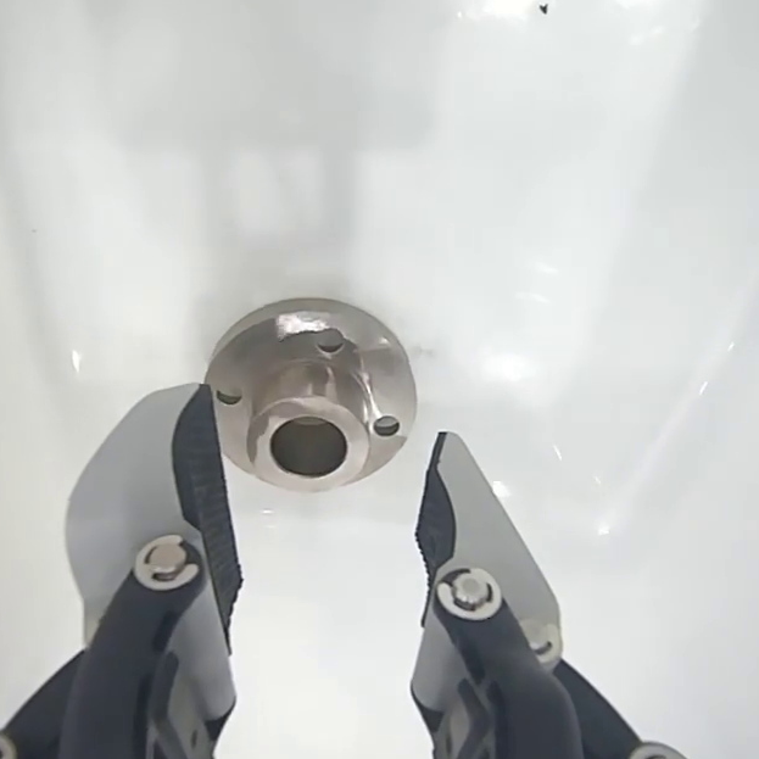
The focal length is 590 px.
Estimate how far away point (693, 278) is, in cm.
13.8
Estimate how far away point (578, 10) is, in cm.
10.6
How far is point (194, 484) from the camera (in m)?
0.106
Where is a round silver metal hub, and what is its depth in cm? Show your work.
Position in the image: (312, 396)
Edges: (290, 300), (336, 486)
Size in pixels = sqrt((336 - 290)**2 + (486 - 300)**2) = 192 px
Physical size ~ 4.7 cm
Distance from the camera = focal length * physical size / size in pixels = 590 * 4.7 / 192 = 14.4 cm
